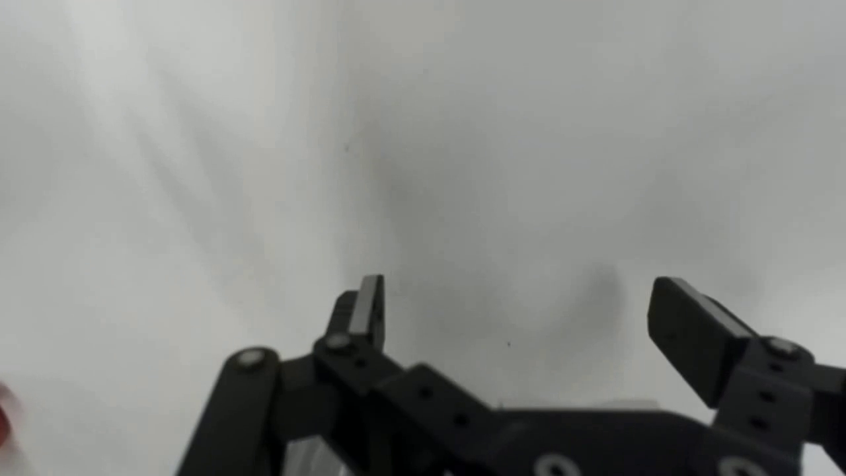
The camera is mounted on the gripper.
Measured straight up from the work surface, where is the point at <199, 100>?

It's 0.000 m up.

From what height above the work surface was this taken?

The camera is at 0.163 m.

